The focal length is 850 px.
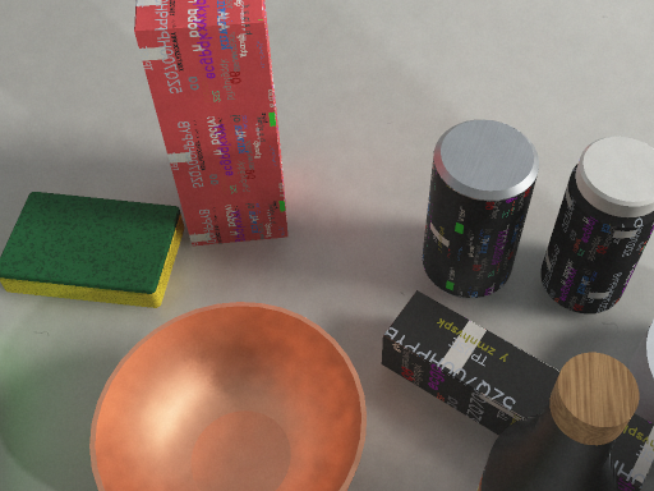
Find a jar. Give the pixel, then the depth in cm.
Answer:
[604,223], 50.2 cm

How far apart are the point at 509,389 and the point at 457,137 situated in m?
0.159

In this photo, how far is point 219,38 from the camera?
0.474m

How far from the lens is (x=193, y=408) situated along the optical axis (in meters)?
0.554

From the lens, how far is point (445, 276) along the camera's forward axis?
586 millimetres

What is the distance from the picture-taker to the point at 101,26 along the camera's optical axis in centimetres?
77.5

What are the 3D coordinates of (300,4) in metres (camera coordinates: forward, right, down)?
(0.787, -0.024, -0.225)

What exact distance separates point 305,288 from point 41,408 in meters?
0.189

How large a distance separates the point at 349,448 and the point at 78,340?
0.208 m

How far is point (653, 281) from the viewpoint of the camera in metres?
0.605

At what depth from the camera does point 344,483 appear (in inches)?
18.44

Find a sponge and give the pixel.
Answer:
(92,249)

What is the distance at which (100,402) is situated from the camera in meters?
0.501

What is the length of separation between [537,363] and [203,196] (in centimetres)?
24.8

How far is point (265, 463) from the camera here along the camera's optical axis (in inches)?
21.10

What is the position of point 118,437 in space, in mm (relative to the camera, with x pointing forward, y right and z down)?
(515, -122, 112)

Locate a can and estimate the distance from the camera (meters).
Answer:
(478, 206), 0.510 meters
